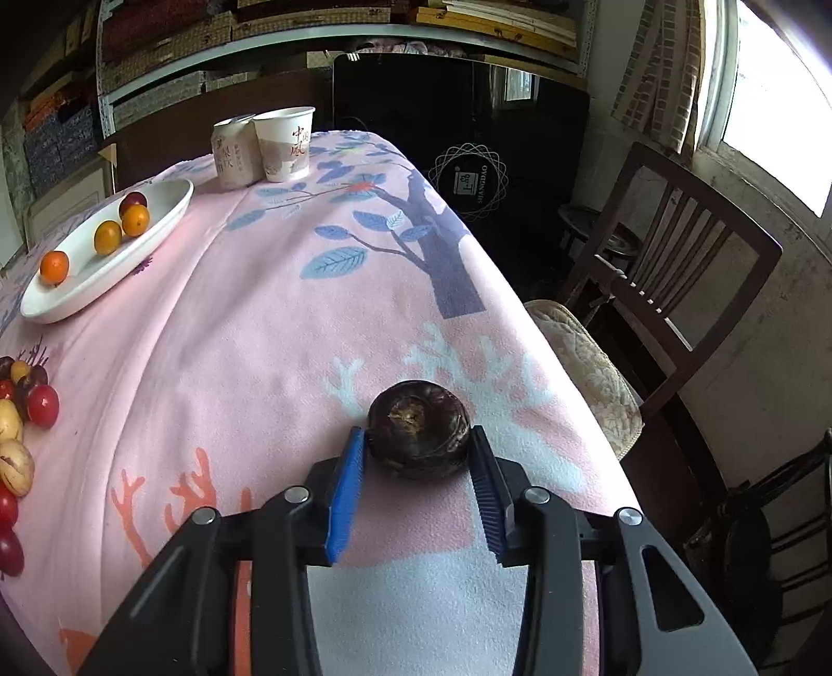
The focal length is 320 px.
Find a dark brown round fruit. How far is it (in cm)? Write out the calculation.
Position in the image: (417, 423)
Edges: (368, 425), (468, 433)
Apparent size = √((468 − 368)² + (433 − 425)²) = 100 px
Real size ≈ 3.8 cm
Depth = focal length × real size ÷ apparent size = 320 × 3.8 ÷ 100 = 12.2 cm
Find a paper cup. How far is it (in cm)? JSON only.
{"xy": [284, 130], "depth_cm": 25.4}
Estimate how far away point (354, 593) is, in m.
0.091
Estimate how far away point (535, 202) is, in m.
1.133
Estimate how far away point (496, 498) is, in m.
0.078
